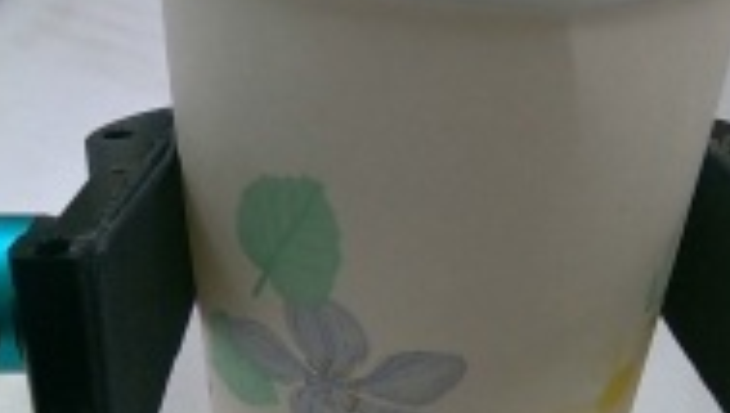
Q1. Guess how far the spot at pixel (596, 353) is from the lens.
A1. Approximately 83 mm.

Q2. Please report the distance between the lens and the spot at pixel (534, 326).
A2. Maybe 77 mm.

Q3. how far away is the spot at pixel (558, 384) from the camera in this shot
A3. Roughly 83 mm from the viewpoint.

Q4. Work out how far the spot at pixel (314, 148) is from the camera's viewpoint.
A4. 69 mm, roughly.

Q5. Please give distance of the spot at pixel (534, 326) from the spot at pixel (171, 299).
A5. That's roughly 37 mm.

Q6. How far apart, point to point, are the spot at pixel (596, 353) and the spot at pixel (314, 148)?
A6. Around 36 mm.

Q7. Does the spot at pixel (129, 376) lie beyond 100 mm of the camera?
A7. no

